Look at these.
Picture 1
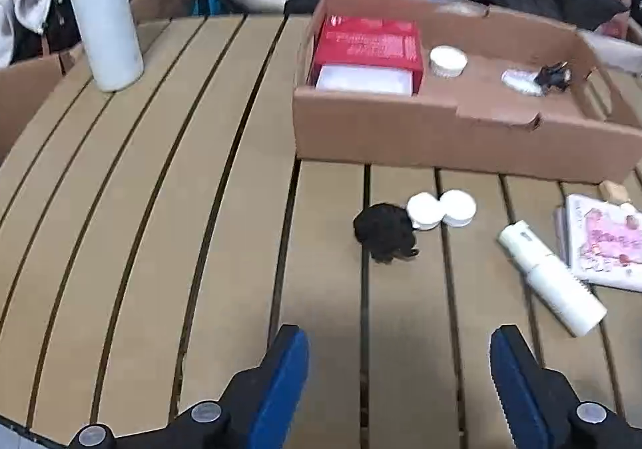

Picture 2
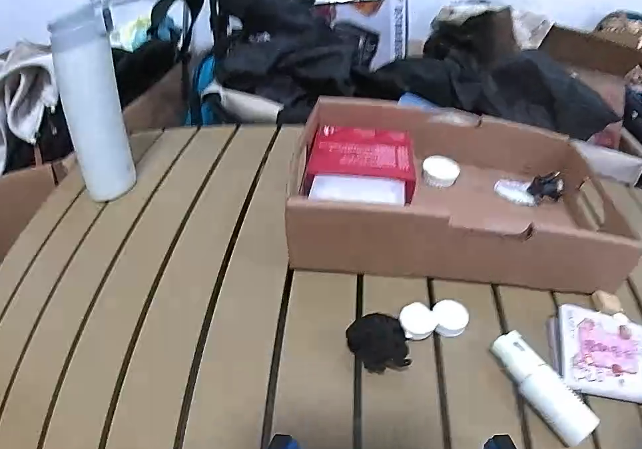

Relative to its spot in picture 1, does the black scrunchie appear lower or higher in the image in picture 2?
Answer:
lower
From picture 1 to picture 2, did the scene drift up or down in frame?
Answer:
down
